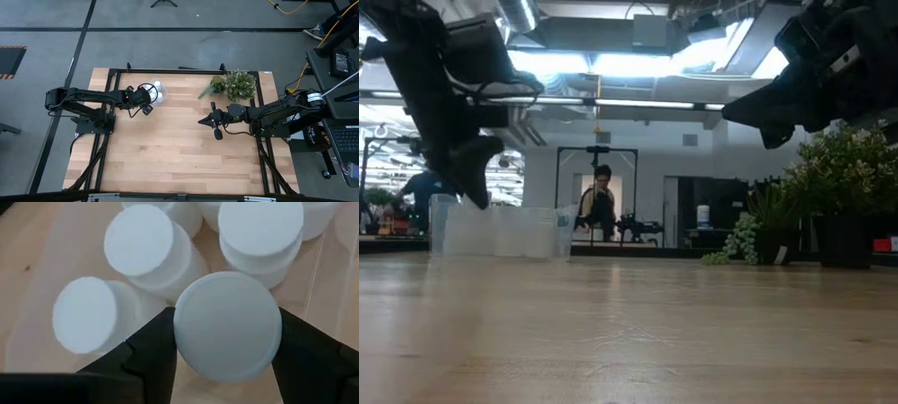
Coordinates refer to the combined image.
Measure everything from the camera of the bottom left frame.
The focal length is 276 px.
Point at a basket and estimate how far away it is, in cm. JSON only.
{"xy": [340, 227], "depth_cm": 17.9}
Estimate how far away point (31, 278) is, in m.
0.229
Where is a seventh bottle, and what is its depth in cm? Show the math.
Location: (228, 325)
Edges: (227, 271), (227, 381)
Span in pixels = 381 - 271 = 110 px
Physical span ~ 3.6 cm
Distance from the camera = focal length * physical span / span in pixels = 276 * 3.6 / 110 = 9.0 cm
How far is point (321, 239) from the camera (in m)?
0.181
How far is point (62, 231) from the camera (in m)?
0.233
